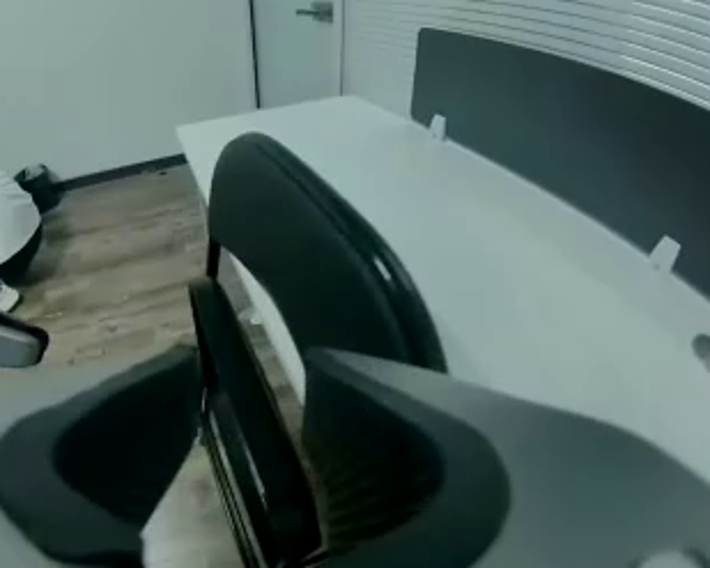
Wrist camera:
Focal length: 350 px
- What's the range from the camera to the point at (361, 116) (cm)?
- around 87.8 centimeters
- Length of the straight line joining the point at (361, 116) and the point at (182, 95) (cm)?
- around 146.6 centimeters
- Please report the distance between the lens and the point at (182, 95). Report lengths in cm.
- around 167.6 centimeters
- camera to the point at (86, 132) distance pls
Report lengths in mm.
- around 1486 millimeters
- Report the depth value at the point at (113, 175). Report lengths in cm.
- around 176.6 centimeters
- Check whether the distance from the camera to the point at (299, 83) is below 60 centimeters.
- no
